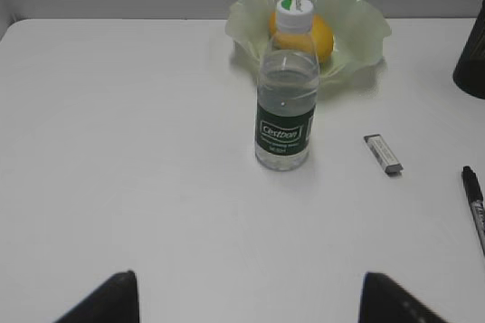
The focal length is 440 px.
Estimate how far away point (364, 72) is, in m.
0.599
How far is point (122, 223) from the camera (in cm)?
43.0
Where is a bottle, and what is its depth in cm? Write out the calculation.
Location: (289, 65)
Edges: (258, 82), (317, 85)
Size in the image = sqrt((317 - 258)^2 + (85 - 82)^2) = 59 px
Physical size ≈ 5.5 cm
Depth = focal length * physical size / size in the image = 440 * 5.5 / 59 = 41.0 cm
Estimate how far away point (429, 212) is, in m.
0.445
